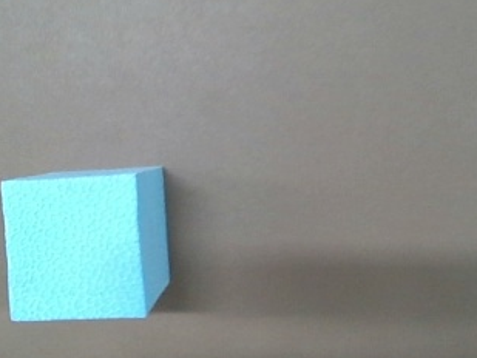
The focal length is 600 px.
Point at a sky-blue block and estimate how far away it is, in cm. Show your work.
Location: (85, 230)
Edge pixels: (81, 171), (90, 319)
Size in pixels = sqrt((90 - 81)^2 + (319 - 171)^2) = 148 px
True size ≈ 6.1 cm
Distance from the camera = focal length * true size / size in pixels = 600 * 6.1 / 148 = 24.7 cm
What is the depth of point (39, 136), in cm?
31.0
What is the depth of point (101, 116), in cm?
30.5
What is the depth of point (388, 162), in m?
0.290
